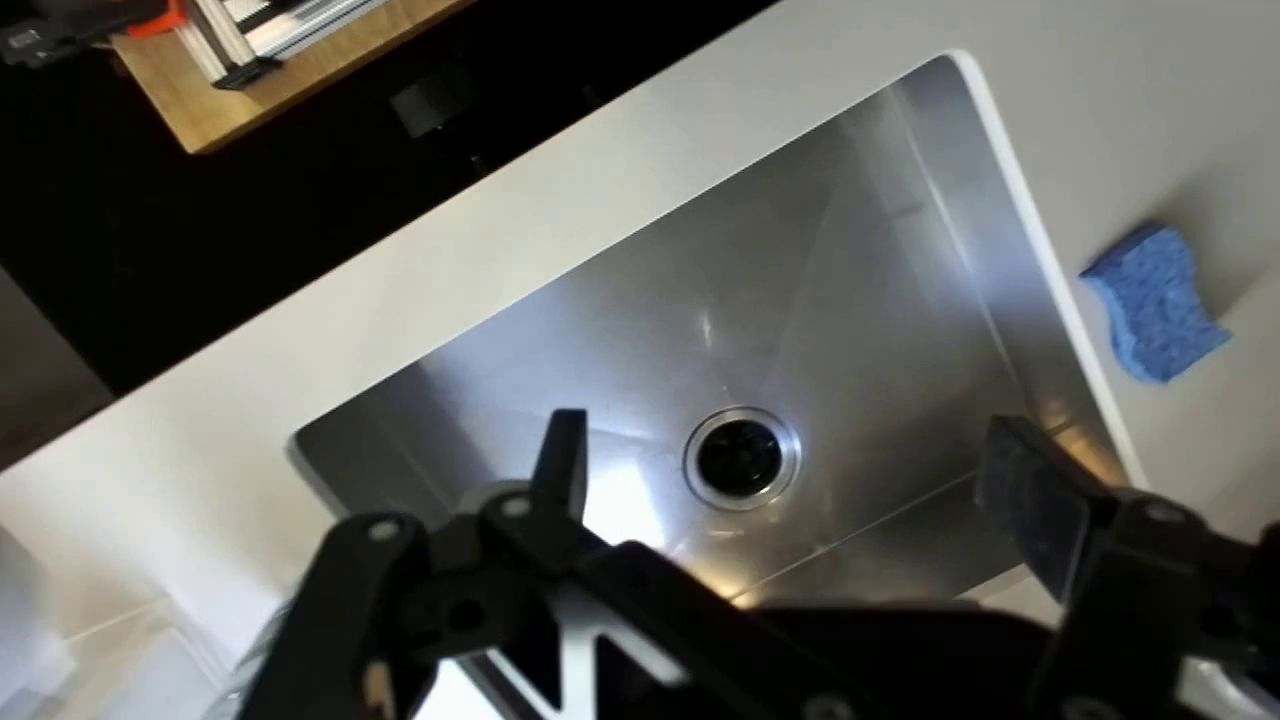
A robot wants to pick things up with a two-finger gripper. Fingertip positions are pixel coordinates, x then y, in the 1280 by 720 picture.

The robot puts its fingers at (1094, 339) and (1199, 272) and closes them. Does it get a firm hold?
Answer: Yes

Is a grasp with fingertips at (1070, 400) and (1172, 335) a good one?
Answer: No

